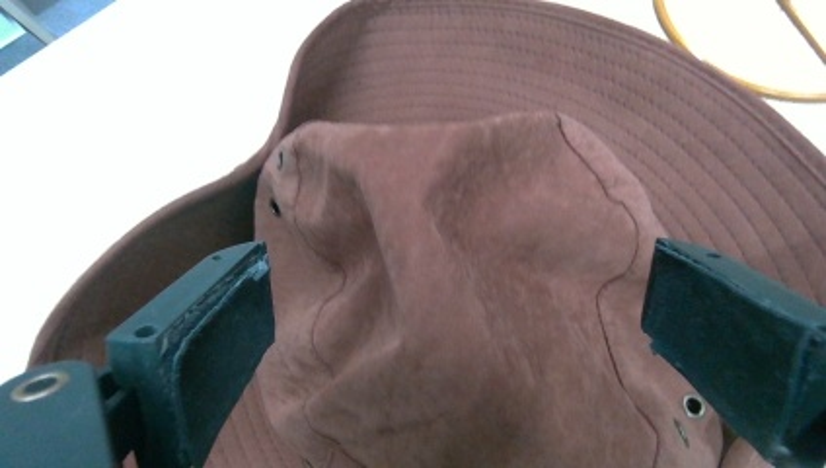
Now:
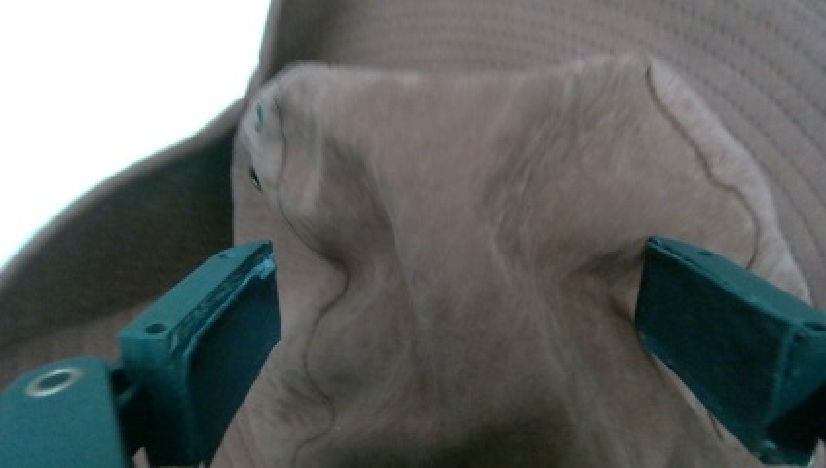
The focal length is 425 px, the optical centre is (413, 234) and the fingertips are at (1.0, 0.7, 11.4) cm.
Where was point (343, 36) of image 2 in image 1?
[342, 100]
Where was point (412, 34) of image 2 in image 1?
[396, 98]
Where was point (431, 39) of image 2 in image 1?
[412, 102]
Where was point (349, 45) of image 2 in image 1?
[347, 108]
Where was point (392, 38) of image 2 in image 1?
[381, 101]
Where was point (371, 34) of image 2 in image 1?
[364, 98]
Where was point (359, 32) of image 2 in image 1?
[354, 97]
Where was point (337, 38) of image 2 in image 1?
[337, 102]
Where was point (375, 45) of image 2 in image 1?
[367, 107]
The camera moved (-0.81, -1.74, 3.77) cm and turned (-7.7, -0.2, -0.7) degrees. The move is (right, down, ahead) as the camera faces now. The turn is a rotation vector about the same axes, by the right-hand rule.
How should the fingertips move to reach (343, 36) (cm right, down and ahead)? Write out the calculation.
Same point in image 1: (342, 100)
Lens distortion: small
Corrected for the turn = (342, 100) rotated by (7.7, 0.2, 0.7) degrees = (342, 33)
Shift in y = 33 - 36 = -3 px, too small to triangulate
Estimated depth ≈ 18.1 cm
Right of the camera = (x - centre x) · depth / focal length = (343 - 413) · 18.1 / 425 = -3.0 cm
Down from the camera = (y - centre y) · depth / focal length = (36 - 234) · 18.1 / 425 = -8.4 cm
From the fingertips = (right, down, depth) - fingertips = (-3.0, -8.4, 18.1) - (1.0, 0.7, 11.4) = (-4.0, -9.1, 6.7) cm
Between the fingers? no
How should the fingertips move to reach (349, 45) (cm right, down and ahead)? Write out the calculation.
Same point in image 1: (347, 108)
Lens distortion: small
Corrected for the turn = (347, 108) rotated by (7.7, 0.2, 0.7) degrees = (347, 42)
Shift in y = 42 - 45 = -3 px, too small to triangulate
Estimated depth ≈ 18.2 cm
Right of the camera = (x - centre x) · depth / focal length = (349 - 413) · 18.2 / 425 = -2.7 cm
Down from the camera = (y - centre y) · depth / focal length = (45 - 234) · 18.2 / 425 = -8.1 cm
From the fingertips = (right, down, depth) - fingertips = (-2.7, -8.1, 18.2) - (1.0, 0.7, 11.4) = (-3.7, -8.8, 6.8) cm
Between the fingers? no
